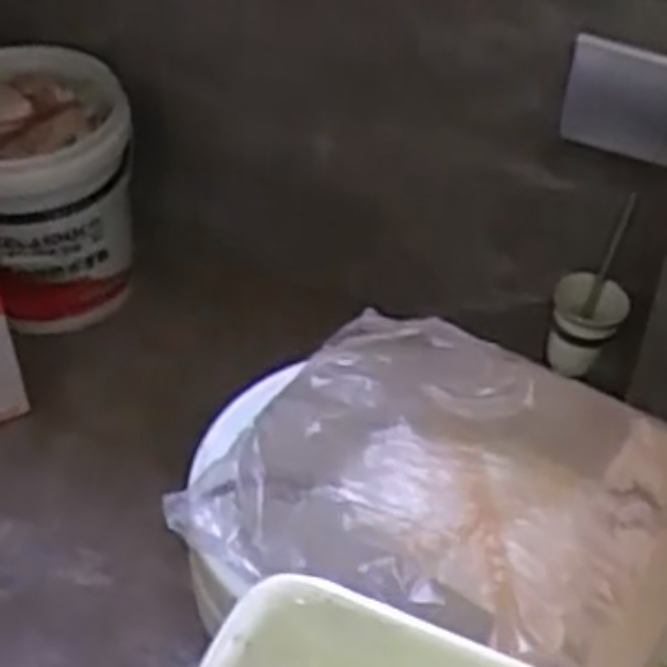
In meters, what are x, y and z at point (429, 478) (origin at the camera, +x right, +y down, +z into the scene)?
(0.087, 0.132, 1.063)

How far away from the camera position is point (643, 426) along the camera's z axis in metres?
1.092

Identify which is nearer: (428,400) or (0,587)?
(428,400)

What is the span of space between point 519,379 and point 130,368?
2.608 ft

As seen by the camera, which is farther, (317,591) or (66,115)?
(66,115)

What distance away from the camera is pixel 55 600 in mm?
1567

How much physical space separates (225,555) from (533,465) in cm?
29.1

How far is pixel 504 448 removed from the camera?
1.086m

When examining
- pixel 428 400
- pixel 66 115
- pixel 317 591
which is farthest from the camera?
pixel 66 115

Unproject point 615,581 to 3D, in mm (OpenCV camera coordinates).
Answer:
(233, 205, 971)

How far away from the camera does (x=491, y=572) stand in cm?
100.1

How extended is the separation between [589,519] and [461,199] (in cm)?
78.0

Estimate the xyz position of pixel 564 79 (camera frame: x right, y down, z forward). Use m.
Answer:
(0.280, -0.307, 1.432)

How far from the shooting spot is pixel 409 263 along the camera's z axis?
6.189ft

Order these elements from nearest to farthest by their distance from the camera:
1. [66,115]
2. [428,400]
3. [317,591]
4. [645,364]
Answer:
1. [317,591]
2. [428,400]
3. [645,364]
4. [66,115]

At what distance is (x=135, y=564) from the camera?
158.0 cm

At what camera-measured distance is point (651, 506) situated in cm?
103.7

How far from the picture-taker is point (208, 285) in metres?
1.784

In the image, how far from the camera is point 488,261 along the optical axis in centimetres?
177.7

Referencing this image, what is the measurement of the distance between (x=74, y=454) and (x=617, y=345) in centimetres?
80.6

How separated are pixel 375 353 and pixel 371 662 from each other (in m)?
0.636

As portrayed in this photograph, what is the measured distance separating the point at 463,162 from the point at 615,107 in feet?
1.004

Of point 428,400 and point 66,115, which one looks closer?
point 428,400
